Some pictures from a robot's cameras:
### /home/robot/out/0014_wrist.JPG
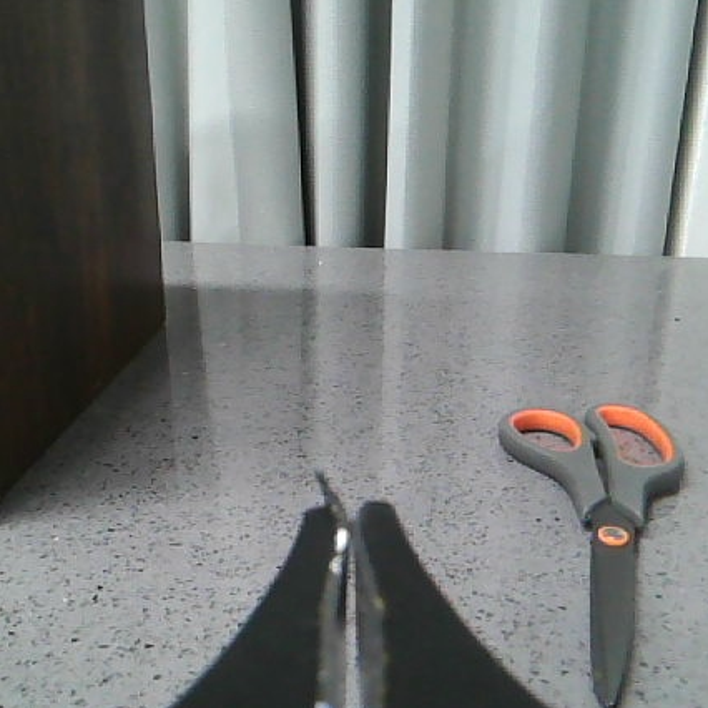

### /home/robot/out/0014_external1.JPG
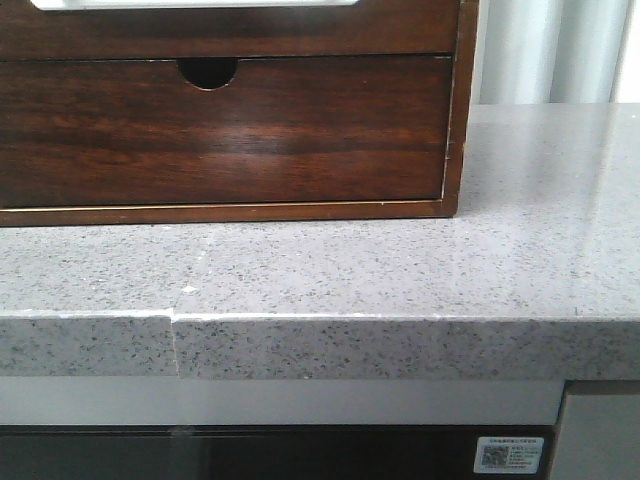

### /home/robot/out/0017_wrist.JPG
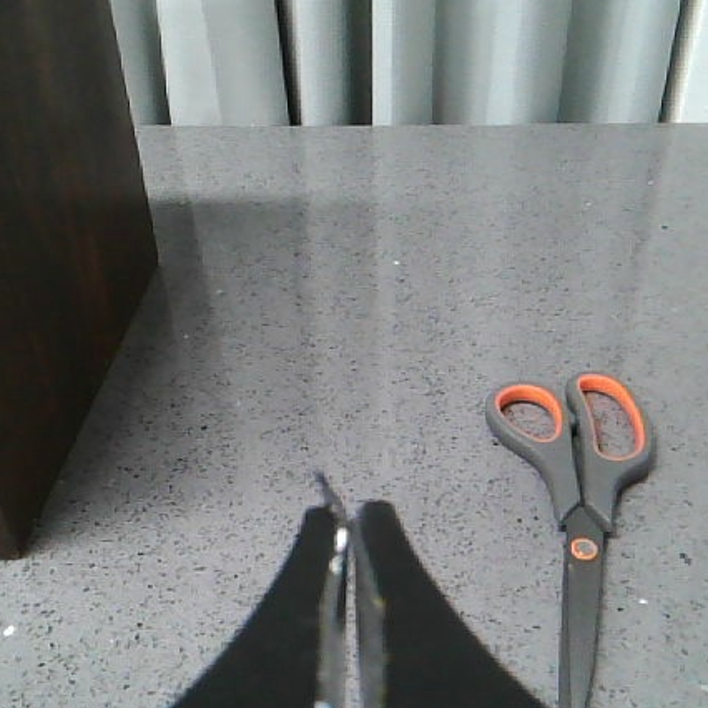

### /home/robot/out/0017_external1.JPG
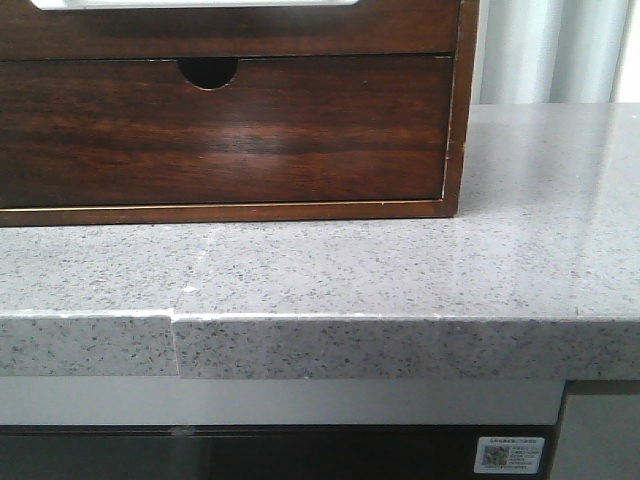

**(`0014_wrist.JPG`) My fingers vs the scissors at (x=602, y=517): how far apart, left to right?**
Right: 3.8 inches

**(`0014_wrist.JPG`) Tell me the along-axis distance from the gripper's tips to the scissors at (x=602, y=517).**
About 6.5 inches

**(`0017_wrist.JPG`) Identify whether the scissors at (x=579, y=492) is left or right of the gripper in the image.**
Right

